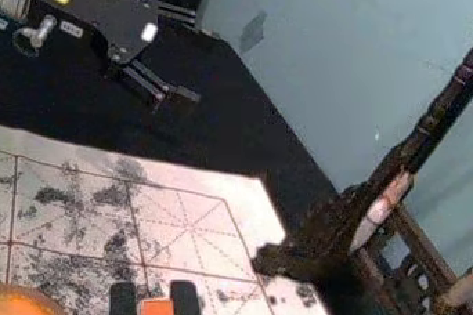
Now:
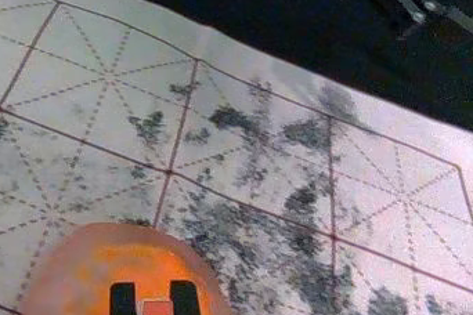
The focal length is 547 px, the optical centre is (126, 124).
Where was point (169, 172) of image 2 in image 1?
[10, 242]
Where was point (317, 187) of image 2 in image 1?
[125, 232]
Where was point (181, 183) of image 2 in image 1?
[22, 248]
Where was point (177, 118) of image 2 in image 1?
[9, 201]
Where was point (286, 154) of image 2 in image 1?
[98, 213]
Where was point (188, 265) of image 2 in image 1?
[41, 306]
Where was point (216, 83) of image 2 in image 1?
[35, 171]
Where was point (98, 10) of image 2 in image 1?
out of view
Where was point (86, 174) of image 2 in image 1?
out of view
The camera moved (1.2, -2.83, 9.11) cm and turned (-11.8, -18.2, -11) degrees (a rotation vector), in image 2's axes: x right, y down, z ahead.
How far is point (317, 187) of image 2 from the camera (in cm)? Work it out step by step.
In image 1: (125, 232)
Lens distortion: small
With the camera's turn undone = (125, 232) rotated by (11.8, 18.2, 11) degrees = (292, 135)
Shift in y = 135 - 187 = -52 px
Pixels from centre = 135 - 124 = 11 px
Depth = (focal length * move down - pixels from centre * move ahead) / shift = (547 * (-2.83) - 11 * 9.11) / (-52) = (-1548.01 - 100.21) / (-52) = -1648.22 / (-52) = 31.7 cm
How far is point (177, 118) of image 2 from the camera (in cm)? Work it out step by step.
In image 1: (9, 201)
Lens distortion: small
With the camera's turn undone = (9, 201) rotated by (11.8, 18.2, 11) degrees = (183, 81)
Shift in y = 81 - 118 = -37 px
Pixels from centre = 81 - 124 = -43 px
Depth = (focal length * move down - pixels from centre * move ahead) / shift = (547 * (-2.83) - (-43) * 9.11) / (-37) = (-1548.01 - (-391.73)) / (-37) = -1156.28 / (-37) = 31.3 cm
